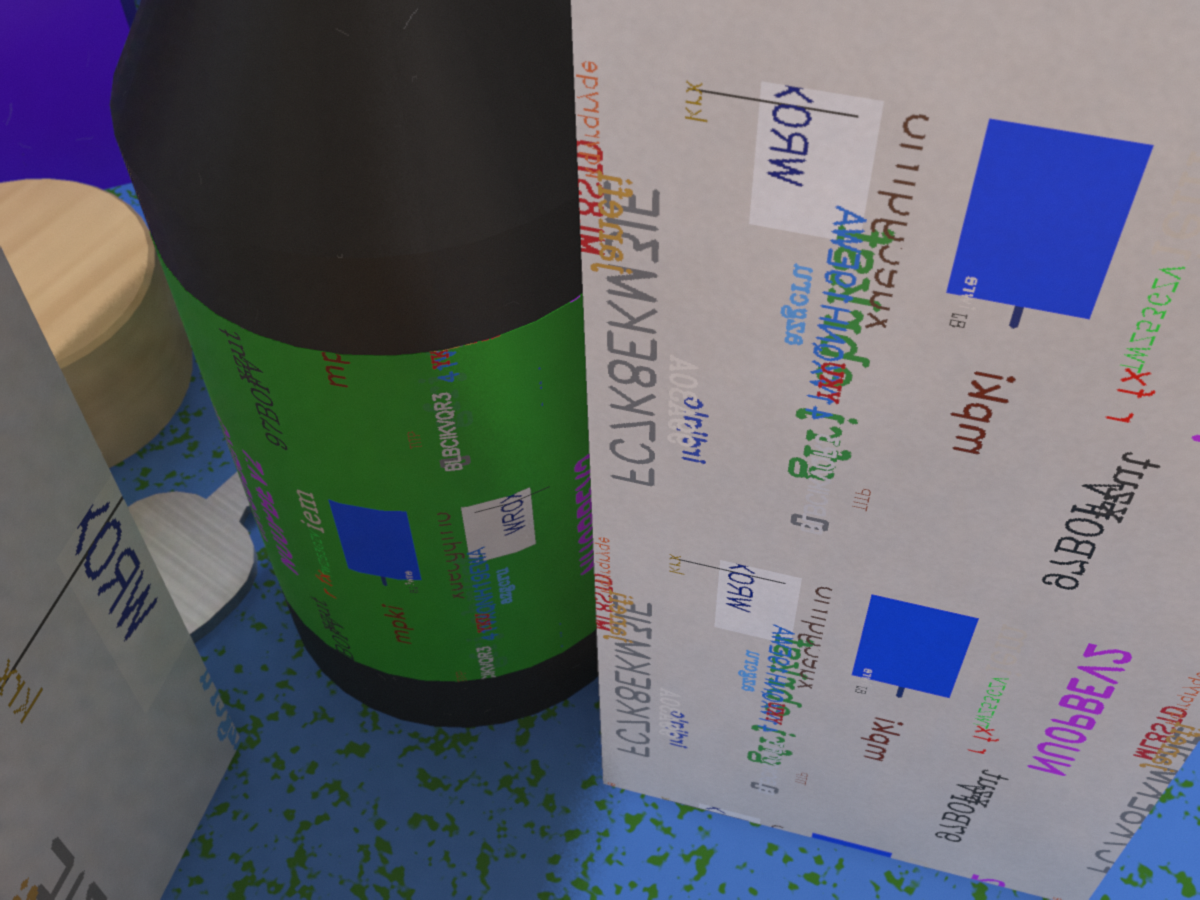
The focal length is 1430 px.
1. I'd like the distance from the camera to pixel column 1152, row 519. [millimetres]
Pixel column 1152, row 519 sits about 132 mm away.
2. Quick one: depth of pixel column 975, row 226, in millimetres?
It's about 111 mm away.
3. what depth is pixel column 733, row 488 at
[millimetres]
Looks like 146 mm.
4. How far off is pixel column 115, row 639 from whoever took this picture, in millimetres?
173 mm from the camera.
